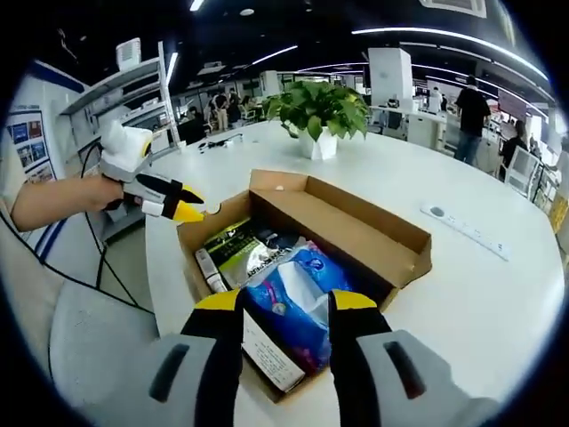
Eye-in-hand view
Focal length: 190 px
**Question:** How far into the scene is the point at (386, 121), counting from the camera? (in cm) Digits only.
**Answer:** 363

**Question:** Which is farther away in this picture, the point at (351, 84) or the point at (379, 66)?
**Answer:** point at (351, 84)

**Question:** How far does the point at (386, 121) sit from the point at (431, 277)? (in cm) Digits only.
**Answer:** 463

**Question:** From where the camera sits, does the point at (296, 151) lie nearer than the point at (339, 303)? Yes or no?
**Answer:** no

